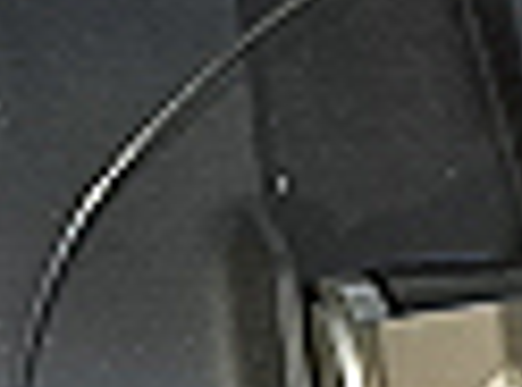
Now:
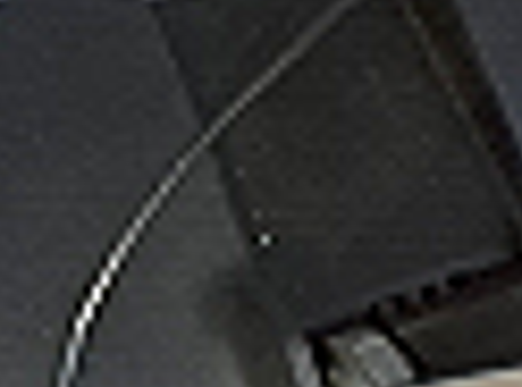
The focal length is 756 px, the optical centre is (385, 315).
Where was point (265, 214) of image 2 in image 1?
[287, 161]
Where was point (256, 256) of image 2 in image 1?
[269, 197]
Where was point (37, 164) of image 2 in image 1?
[83, 60]
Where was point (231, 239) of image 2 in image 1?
[249, 175]
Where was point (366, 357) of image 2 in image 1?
[351, 300]
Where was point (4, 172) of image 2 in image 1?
[50, 60]
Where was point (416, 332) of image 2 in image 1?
[407, 288]
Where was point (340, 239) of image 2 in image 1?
[354, 202]
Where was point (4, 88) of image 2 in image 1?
out of view
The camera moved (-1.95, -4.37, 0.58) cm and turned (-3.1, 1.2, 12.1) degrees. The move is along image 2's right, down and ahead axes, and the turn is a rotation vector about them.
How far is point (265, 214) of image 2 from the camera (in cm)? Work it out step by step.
Match in image 1: (287, 161)
Lens distortion: small
Without the rotation = (287, 161) rotated by (3.1, -1.2, -12.1) degrees = (235, 144)
Parallax in y = 144 - 214 = -70 px
Pixels from centre = 144 - 315 = -171 px
Depth = (focal length * move down - pixels from centre * move ahead) / parallax = (756 * (-4.37) - (-171) * 0.58) / (-70) = (-3303.72 - (-99.18)) / (-70) = -3204.54 / (-70) = 45.8 cm
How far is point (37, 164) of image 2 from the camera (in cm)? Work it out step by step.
Match in image 1: (83, 60)
Lens distortion: small
Without the rotation = (83, 60) rotated by (3.1, -1.2, -12.1) degrees = (6, 84)
Parallax in y = 84 - 164 = -80 px
Pixels from centre = 84 - 315 = -231 px
Depth = (focal length * move down - pixels from centre * move ahead) / parallax = (756 * (-4.37) - (-231) * 0.58) / (-80) = (-3303.72 - (-133.98)) / (-80) = -3169.74 / (-80) = 39.6 cm
